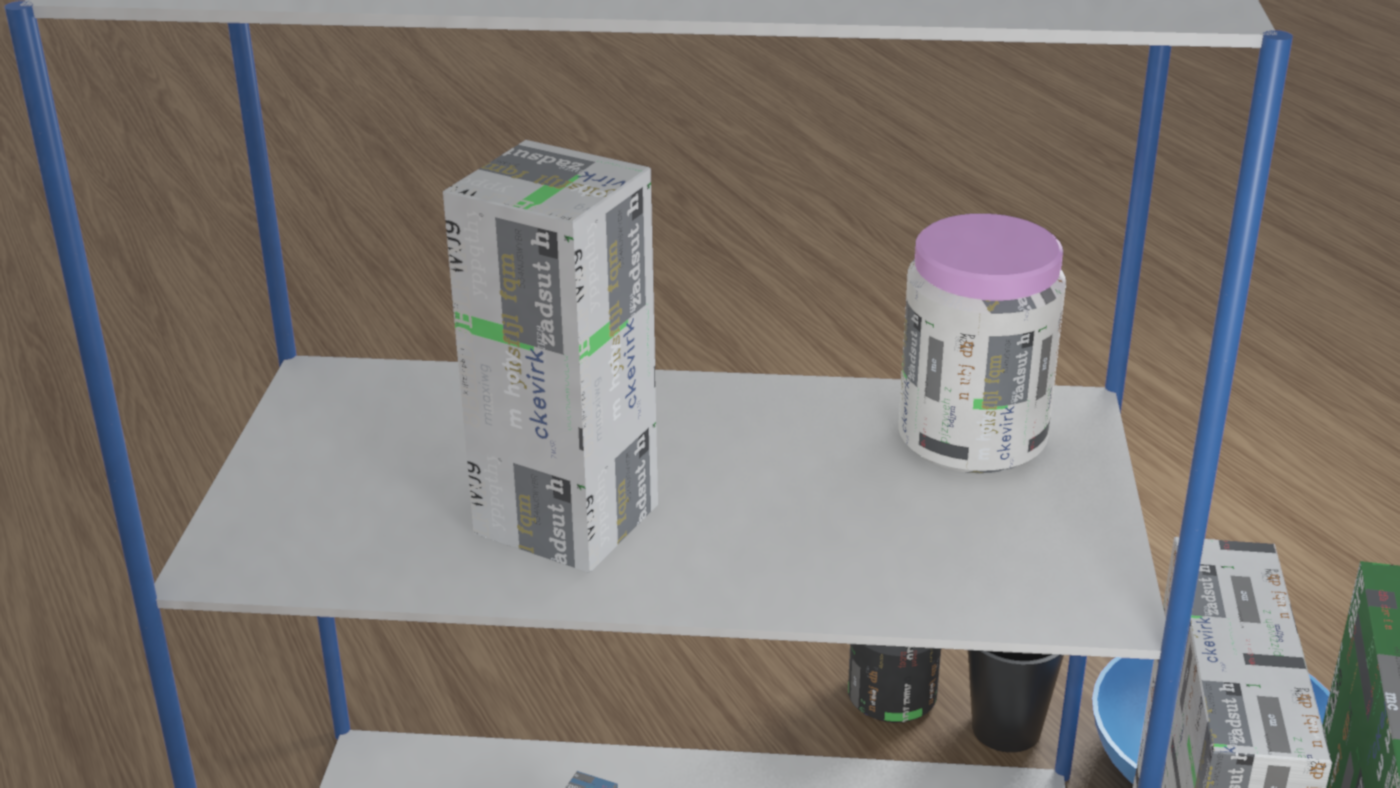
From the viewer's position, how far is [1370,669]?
0.921 meters

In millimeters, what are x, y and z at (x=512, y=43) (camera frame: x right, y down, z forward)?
(-265, -495, 2481)

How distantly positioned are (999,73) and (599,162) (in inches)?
63.51

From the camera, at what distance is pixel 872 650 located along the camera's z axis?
4.037 ft

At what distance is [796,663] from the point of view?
1.321 metres

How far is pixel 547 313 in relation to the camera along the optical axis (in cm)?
83.0

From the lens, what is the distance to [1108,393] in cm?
105.0

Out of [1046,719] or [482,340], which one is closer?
[482,340]

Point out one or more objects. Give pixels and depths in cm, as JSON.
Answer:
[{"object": "jar", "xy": [981, 342], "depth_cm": 92.7}]

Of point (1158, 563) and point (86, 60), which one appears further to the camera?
point (86, 60)

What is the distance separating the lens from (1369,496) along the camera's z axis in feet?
4.939

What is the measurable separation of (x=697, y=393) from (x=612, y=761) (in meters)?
0.315

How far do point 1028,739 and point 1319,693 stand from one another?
203 mm

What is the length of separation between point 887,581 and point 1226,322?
0.232 m

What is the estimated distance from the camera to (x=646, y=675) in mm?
1311

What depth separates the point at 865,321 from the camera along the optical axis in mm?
1777

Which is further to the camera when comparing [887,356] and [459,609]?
[887,356]

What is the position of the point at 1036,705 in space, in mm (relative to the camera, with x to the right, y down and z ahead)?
(232, 215, 1211)
